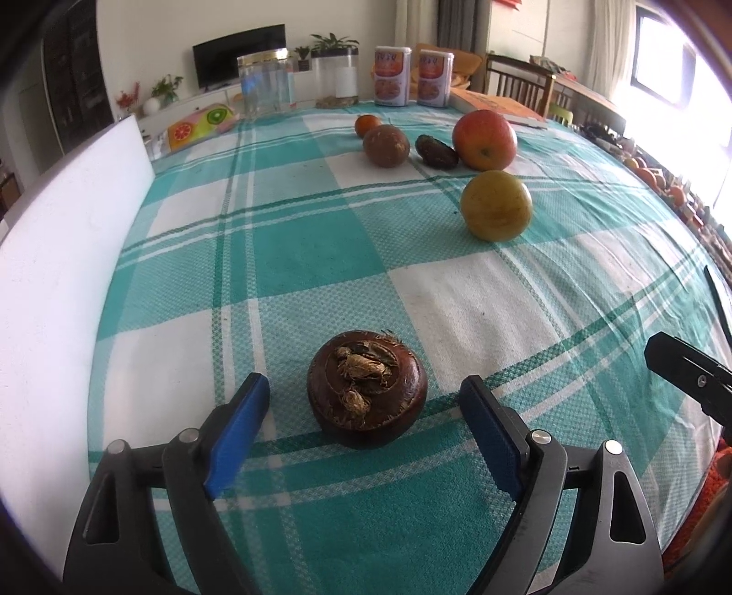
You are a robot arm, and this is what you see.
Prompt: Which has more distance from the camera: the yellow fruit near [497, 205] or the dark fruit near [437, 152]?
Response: the dark fruit

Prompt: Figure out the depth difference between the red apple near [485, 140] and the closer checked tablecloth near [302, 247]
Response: 4.1 cm

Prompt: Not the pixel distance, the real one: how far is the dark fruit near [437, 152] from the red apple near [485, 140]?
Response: 4.9 cm

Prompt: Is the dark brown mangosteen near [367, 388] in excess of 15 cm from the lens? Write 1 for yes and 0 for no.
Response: 0

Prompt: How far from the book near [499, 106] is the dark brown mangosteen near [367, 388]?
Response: 60.1 cm

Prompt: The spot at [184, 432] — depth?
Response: 6.8 cm

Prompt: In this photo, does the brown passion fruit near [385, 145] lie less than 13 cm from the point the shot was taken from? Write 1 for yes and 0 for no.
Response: 0

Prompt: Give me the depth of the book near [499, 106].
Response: 41.8 cm

